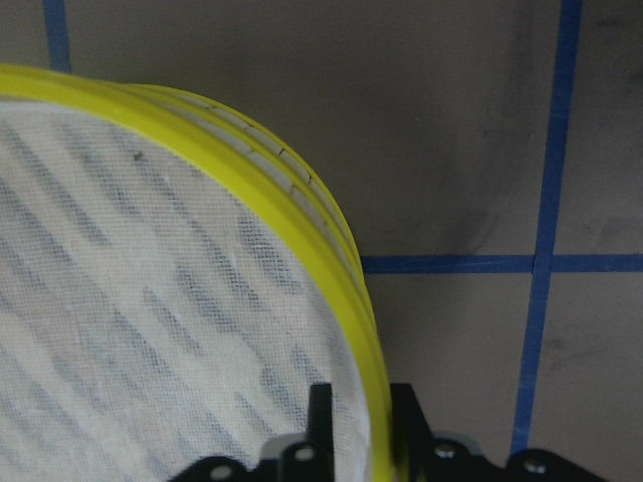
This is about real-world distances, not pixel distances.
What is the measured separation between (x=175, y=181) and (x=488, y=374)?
19.9 centimetres

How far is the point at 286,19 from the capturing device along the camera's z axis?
219mm

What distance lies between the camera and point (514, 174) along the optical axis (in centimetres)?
23.8

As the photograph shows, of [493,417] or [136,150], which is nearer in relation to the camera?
[136,150]

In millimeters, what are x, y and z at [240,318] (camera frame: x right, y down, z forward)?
(-37, 35, 208)

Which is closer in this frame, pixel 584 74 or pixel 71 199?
pixel 71 199

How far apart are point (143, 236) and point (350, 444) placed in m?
0.125

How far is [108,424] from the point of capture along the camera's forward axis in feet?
0.745

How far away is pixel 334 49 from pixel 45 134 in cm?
13.1

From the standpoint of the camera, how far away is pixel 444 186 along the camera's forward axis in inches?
9.42

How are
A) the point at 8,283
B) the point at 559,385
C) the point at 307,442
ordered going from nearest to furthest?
the point at 307,442 → the point at 8,283 → the point at 559,385

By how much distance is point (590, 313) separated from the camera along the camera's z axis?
25.8cm

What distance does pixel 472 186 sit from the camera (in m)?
0.239

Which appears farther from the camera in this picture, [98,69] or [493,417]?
[493,417]

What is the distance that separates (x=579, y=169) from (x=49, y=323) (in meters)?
0.270

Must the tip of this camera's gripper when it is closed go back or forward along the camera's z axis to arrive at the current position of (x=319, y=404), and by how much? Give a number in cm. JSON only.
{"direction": "back", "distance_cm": 1.8}

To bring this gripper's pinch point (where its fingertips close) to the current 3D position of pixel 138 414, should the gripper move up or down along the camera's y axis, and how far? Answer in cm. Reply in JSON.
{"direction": "down", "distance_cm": 2.6}

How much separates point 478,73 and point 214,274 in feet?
0.516

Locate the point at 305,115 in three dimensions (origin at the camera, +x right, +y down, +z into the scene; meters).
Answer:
(-0.009, -0.062, 0.230)

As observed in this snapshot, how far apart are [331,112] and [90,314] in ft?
0.491

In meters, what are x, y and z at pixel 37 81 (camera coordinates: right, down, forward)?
(-0.083, -0.046, 0.135)

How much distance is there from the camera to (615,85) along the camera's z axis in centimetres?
22.8

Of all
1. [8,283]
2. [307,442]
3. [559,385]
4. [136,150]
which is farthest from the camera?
[559,385]

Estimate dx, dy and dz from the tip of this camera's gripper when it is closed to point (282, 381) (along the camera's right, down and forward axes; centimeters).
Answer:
(-3.0, 0.4, 4.5)

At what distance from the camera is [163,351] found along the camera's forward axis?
22.1cm

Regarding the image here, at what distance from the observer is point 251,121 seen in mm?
228

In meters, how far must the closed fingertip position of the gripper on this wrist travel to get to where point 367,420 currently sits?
0.009
